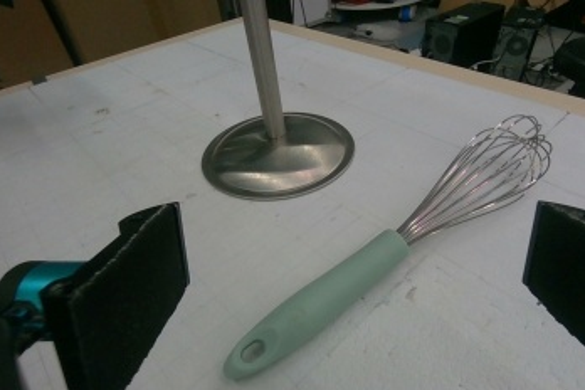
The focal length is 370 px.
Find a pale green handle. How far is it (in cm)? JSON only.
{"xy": [296, 320], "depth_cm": 19.6}
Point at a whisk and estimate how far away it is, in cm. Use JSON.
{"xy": [498, 167], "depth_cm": 31.3}
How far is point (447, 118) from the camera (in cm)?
38.1
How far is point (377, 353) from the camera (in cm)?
20.0
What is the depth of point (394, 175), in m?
0.315
